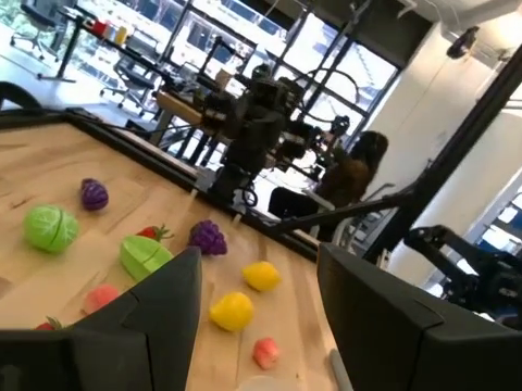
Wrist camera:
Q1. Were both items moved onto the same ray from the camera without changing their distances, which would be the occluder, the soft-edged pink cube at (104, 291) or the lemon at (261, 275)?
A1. The soft-edged pink cube

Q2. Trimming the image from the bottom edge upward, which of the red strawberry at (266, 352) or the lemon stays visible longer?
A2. The lemon

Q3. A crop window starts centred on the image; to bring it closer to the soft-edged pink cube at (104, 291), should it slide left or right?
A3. Left

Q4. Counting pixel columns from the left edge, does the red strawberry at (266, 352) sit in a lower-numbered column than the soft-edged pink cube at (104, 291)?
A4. No

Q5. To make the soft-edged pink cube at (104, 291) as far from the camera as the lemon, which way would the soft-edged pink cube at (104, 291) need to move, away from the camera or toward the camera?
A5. Away from the camera

